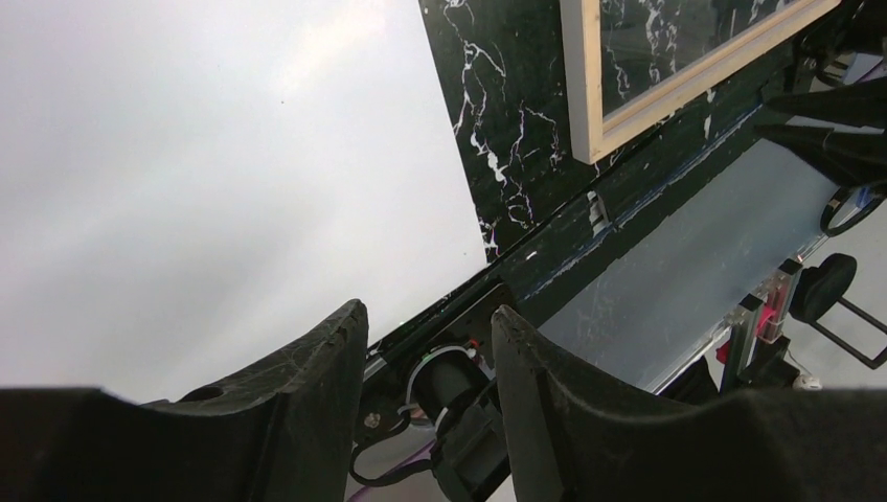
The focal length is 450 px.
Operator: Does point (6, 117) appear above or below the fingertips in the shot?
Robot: above
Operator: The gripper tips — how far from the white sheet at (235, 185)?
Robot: about 0.157 m
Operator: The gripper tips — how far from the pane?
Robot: about 0.346 m
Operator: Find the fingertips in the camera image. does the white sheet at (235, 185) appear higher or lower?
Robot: higher
